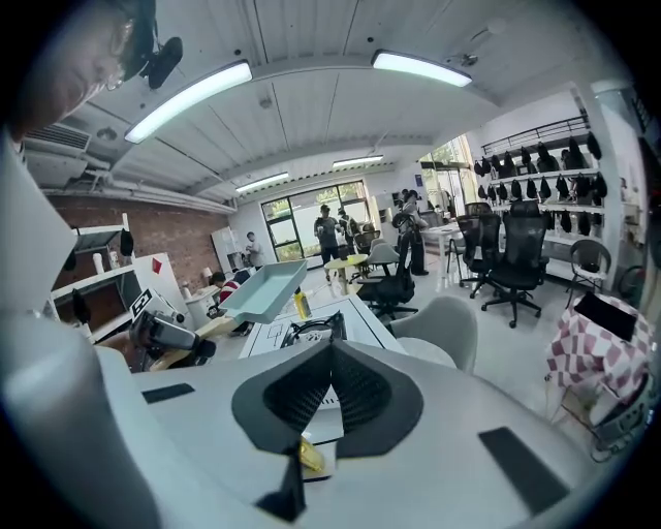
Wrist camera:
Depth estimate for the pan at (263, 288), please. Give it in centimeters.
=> The pan at (263, 288) sits about 41.8 cm away.
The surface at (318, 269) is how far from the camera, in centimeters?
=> 484.9 cm or so.
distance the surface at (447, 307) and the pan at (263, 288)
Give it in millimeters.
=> Roughly 752 mm in a straight line.
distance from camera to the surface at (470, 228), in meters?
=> Somewhere near 1.435 m.
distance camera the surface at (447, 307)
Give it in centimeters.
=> The surface at (447, 307) sits about 60.4 cm away.
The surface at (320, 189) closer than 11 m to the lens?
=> Yep
